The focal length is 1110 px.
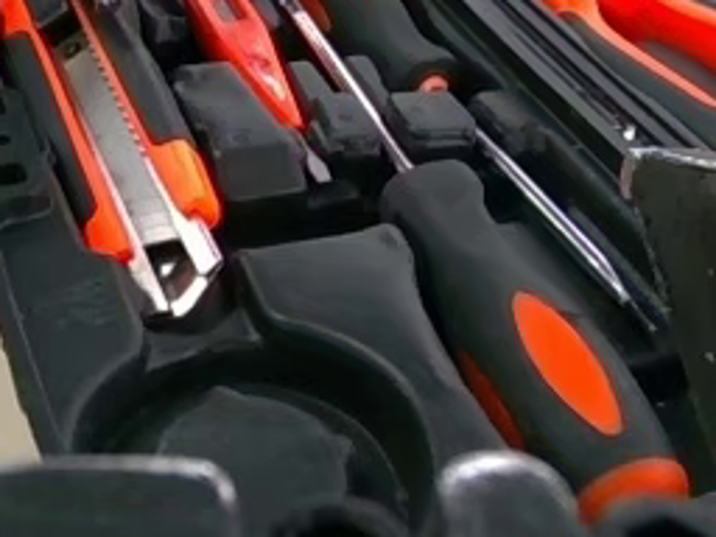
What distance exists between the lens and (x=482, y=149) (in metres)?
0.269

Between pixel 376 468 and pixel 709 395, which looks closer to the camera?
pixel 709 395

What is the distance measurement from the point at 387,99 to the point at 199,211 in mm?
68

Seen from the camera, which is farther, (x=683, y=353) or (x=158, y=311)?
(x=158, y=311)

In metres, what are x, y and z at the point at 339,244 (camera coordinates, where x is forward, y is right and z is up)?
(0.230, -0.004, 0.005)

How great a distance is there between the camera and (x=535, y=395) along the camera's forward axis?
20.5 cm

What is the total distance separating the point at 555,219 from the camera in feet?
0.817

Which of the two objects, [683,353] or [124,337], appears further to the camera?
[124,337]

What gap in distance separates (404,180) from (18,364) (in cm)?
9.6

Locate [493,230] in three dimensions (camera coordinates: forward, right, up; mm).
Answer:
(242, 28, 9)

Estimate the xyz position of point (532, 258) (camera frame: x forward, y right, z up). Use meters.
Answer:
(0.240, 0.036, 0.003)

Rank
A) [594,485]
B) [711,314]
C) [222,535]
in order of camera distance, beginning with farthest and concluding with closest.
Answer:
[594,485] → [711,314] → [222,535]

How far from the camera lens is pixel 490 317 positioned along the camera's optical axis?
0.724ft

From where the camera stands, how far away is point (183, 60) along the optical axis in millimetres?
302

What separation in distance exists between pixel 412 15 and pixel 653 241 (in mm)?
230

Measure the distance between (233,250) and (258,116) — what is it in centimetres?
3.9

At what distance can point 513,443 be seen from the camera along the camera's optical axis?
0.671 ft

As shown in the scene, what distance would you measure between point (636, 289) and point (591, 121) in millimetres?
48

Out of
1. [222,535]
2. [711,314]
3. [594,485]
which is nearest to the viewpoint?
[222,535]

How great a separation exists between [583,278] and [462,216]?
0.090 ft

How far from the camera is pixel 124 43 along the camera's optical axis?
0.271 meters

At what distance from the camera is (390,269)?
0.226 m

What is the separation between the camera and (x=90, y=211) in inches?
9.19
